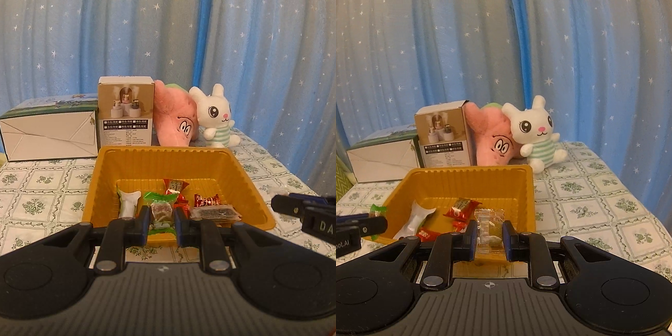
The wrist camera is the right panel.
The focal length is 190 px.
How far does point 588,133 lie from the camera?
0.707m

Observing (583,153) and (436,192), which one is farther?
(583,153)

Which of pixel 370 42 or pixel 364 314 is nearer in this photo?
pixel 364 314

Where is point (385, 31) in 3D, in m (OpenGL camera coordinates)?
(-0.532, 0.659, -0.607)

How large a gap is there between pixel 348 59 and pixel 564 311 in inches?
54.06

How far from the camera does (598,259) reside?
70mm

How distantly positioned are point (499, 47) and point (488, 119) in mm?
280

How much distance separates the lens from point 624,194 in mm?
376

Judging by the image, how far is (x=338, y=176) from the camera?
897 mm

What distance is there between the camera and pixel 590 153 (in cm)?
58.3

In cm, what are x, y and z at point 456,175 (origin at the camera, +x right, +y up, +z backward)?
(-10.1, -1.5, -40.1)

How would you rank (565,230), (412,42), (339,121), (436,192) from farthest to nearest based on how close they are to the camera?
(339,121)
(412,42)
(436,192)
(565,230)

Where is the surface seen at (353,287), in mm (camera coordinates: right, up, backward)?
(-48, -38, -39)

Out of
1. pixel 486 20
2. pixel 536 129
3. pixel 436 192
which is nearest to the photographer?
pixel 436 192

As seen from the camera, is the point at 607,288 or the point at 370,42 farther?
the point at 370,42

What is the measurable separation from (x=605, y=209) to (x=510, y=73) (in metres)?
0.504

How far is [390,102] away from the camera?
80.1 centimetres

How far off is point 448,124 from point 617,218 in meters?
0.447

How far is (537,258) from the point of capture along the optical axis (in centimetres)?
7.1

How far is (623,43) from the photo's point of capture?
497mm

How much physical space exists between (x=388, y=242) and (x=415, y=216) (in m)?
0.109

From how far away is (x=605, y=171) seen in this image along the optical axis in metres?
0.470

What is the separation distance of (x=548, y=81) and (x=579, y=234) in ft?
1.637
